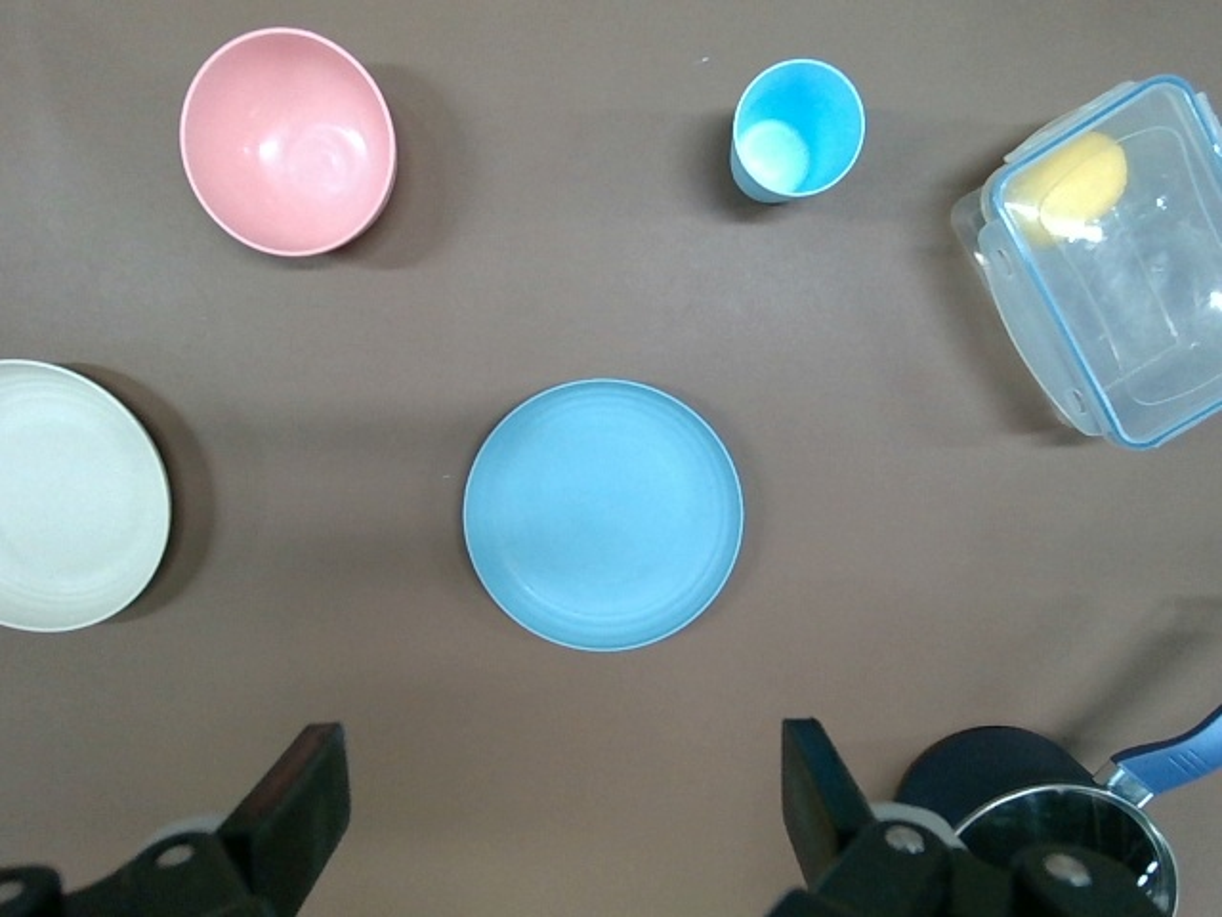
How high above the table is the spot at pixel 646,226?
0.0 inches

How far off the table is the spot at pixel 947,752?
0.7 inches

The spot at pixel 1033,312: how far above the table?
2.8 inches

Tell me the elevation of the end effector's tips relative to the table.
15.1 inches

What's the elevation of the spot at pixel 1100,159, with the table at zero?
2.6 inches

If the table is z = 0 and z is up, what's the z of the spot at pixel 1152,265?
2.7 inches

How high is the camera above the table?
21.2 inches

